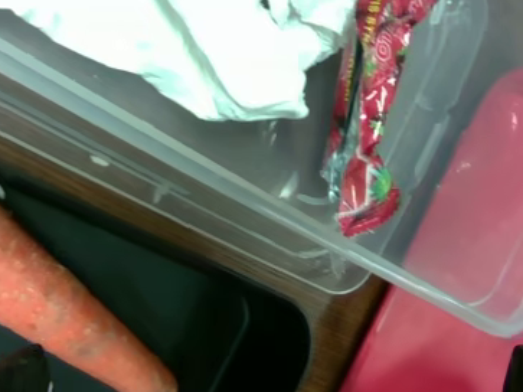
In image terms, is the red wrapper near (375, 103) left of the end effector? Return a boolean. False
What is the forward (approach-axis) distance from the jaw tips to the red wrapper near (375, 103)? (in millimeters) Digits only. 140
